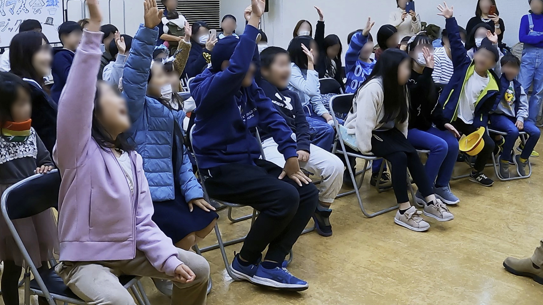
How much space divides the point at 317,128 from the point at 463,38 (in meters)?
3.44

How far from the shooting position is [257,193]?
2730mm

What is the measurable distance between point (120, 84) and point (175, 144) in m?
0.36

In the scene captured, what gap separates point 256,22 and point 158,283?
1297mm

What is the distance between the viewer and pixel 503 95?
15.6 ft

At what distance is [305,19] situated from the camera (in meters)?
9.58

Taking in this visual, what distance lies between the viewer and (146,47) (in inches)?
88.8

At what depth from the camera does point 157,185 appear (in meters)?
2.43

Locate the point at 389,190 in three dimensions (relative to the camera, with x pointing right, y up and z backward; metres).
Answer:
(0.92, -0.30, -4.38)

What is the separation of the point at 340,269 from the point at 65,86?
1826mm

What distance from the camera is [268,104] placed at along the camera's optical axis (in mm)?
3074

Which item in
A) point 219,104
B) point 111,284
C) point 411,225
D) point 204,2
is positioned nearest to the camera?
point 111,284

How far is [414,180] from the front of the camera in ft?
12.5

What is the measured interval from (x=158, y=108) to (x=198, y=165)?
1.66 ft

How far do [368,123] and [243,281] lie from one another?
1377 mm

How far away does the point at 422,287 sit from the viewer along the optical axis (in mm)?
2820

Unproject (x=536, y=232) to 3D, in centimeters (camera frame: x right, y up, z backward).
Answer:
(167, -50, -354)

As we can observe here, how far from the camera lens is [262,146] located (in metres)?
3.11

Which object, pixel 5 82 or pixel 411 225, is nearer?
pixel 5 82

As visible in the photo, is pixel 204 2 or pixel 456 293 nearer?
pixel 456 293

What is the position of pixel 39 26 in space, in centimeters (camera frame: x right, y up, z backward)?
(-199, 108, -489)

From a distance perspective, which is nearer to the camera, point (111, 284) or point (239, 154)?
point (111, 284)

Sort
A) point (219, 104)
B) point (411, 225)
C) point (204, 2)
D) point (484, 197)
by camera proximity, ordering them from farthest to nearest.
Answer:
point (204, 2)
point (484, 197)
point (411, 225)
point (219, 104)
